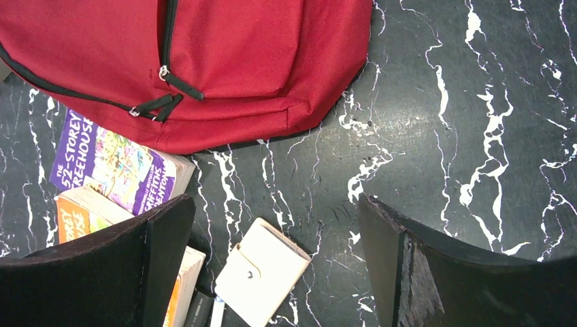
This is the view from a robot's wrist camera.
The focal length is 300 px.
If a robot asked for the rightmost of the beige wallet and the purple book picked the beige wallet, did it make a mistake?
No
Between the purple book and the beige wallet, which has the smaller pixel column number, counting from the image's left edge: the purple book or the beige wallet?
The purple book
If the picture stays fixed, which way must the frame move to put the bag at (197, 75) in the centre, left or right?
Left
Reading the picture as a north-up map, is the purple book further north than the beige wallet?
Yes
